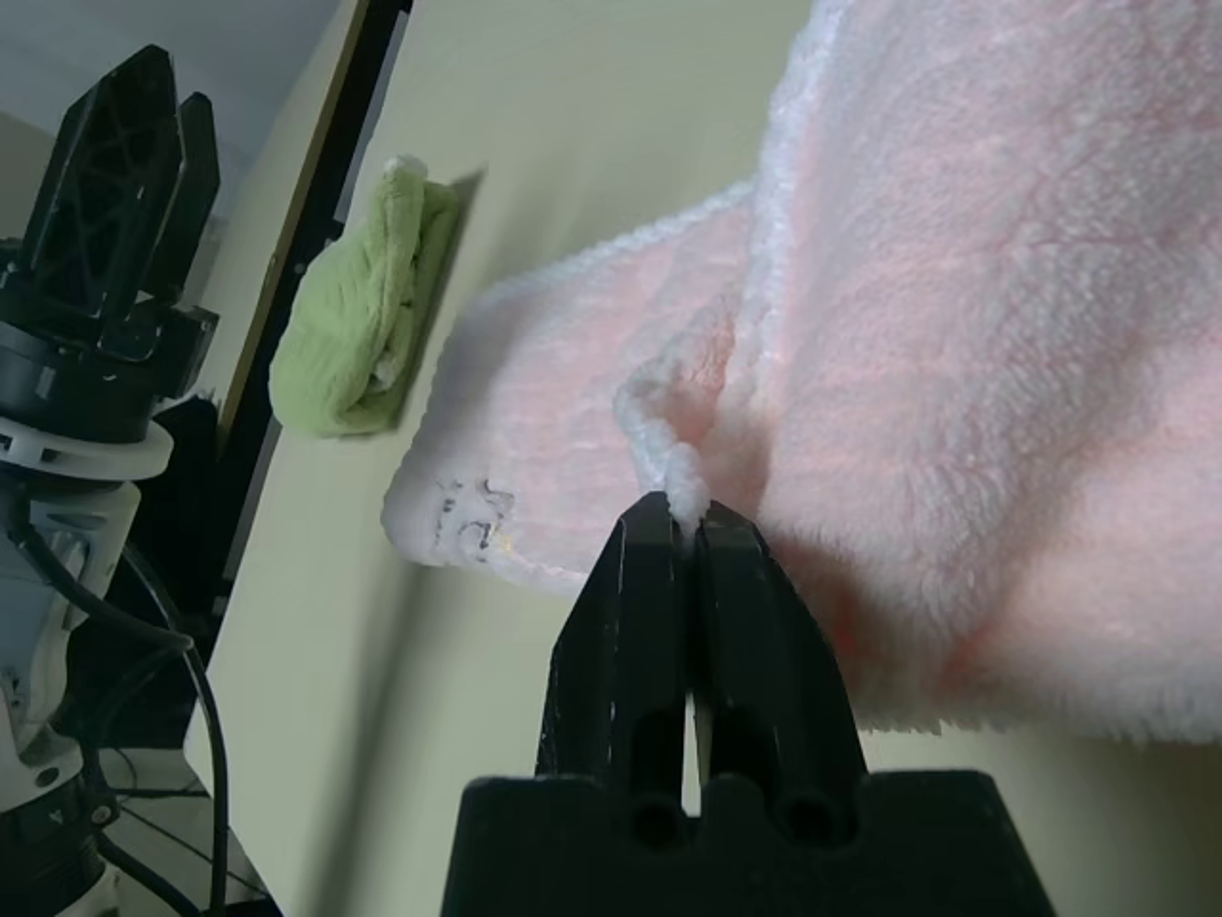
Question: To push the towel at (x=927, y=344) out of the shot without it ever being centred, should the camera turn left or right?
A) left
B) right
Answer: A) left

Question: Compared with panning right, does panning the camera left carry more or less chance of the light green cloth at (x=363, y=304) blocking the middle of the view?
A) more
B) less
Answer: A) more

